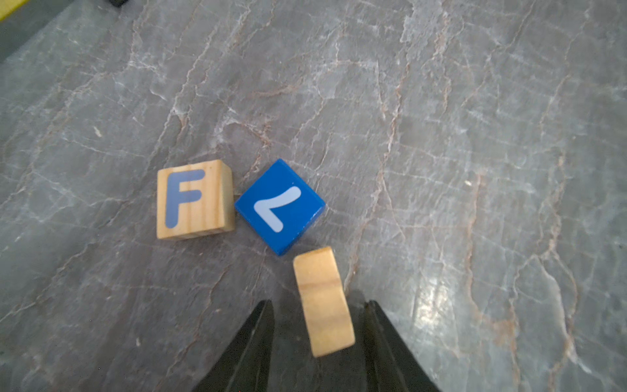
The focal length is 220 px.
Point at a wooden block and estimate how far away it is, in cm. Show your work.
Location: (325, 308)
Edges: (302, 306), (344, 297)
Apparent size = √((344 - 302)² + (306 - 297)²) = 43 px
Physical size ≈ 1.7 cm
Depth = focal length × physical size / apparent size = 220 × 1.7 / 43 = 8.7 cm
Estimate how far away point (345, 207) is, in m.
0.110
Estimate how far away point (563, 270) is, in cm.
10.2
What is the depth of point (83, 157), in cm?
11.9
